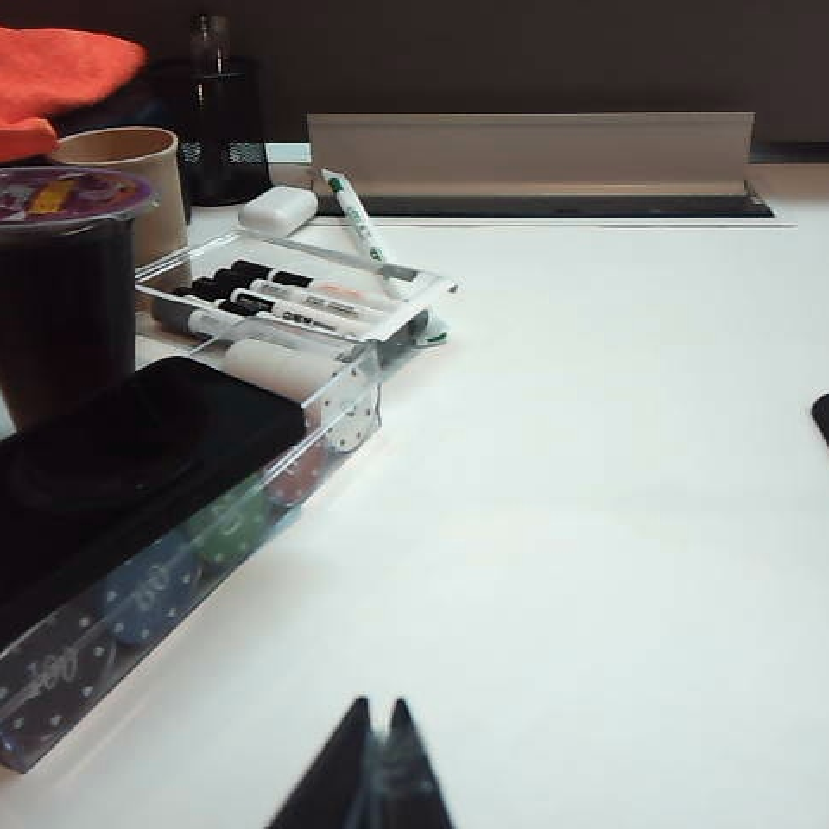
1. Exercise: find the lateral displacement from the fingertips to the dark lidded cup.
left by 0.145 m
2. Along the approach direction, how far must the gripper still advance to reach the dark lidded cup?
0.213 m
